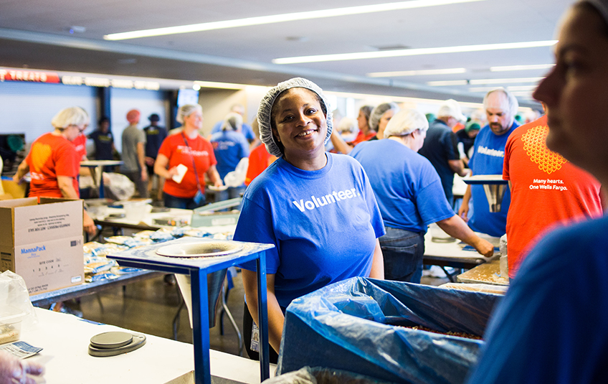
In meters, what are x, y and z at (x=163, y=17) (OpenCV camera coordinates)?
(-1.75, -2.17, 6.14)

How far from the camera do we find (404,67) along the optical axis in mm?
11117

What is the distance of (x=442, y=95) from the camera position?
1839 cm

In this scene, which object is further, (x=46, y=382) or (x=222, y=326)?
(x=222, y=326)

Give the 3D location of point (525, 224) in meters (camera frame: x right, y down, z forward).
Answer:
(0.97, 0.14, 2.16)

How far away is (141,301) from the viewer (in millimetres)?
4910

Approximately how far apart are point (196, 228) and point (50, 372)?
8.00 ft

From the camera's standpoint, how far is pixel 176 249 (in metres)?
1.13

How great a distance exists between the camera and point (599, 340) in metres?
0.43

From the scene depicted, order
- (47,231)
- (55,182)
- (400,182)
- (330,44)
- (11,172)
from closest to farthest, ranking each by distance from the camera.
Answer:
(47,231) < (400,182) < (55,182) < (330,44) < (11,172)

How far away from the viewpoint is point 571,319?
43cm

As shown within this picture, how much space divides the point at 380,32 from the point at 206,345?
22.4 ft

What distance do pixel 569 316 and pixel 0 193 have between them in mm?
5010

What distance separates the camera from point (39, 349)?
1.54 metres

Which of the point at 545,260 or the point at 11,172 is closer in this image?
the point at 545,260

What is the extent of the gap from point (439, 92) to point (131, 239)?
610 inches

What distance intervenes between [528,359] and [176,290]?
16.5ft

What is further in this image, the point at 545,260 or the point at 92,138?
the point at 92,138

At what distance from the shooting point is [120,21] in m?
6.30

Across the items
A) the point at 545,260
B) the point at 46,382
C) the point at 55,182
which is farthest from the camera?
the point at 55,182

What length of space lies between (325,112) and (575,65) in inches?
52.5

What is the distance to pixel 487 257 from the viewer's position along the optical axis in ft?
9.53

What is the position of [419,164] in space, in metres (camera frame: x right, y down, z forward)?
(0.63, -0.15, 2.71)
